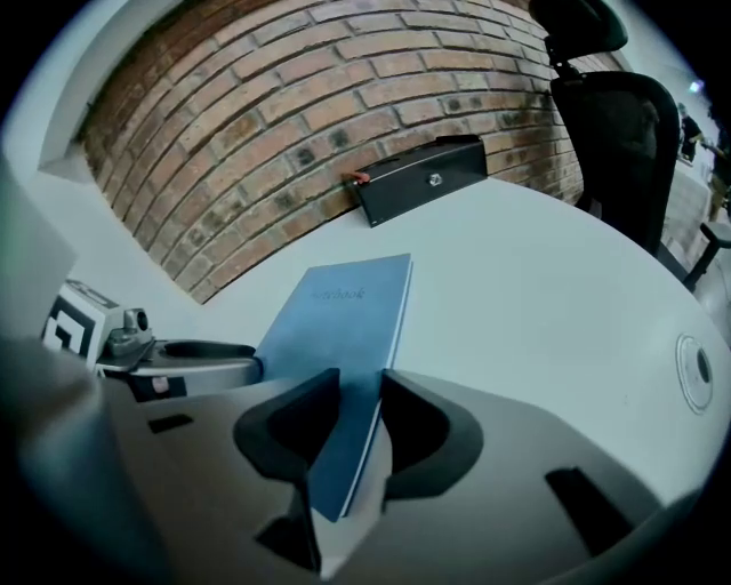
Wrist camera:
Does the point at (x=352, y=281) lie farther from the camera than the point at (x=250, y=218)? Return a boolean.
false
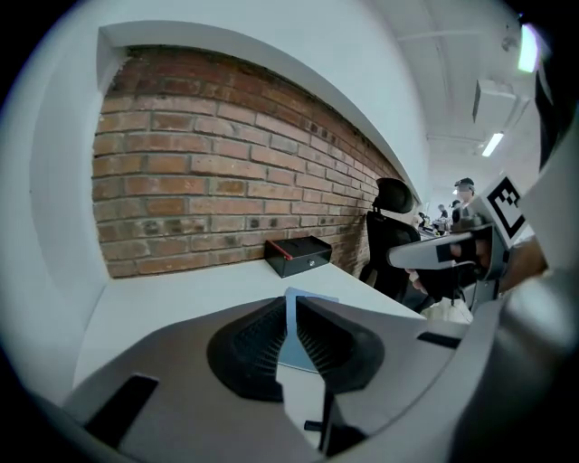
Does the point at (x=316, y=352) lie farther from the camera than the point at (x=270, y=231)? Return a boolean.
false
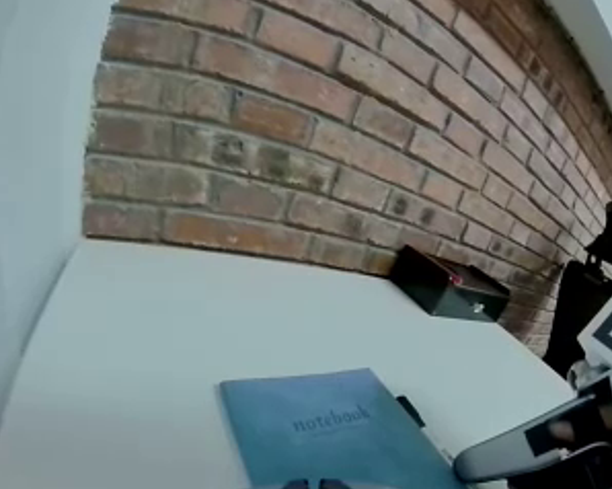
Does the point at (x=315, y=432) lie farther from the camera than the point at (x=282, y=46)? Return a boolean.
false
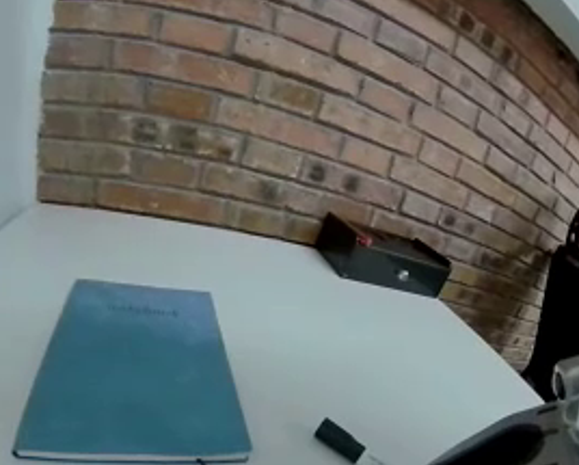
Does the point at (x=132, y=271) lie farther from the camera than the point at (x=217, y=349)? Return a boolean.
true
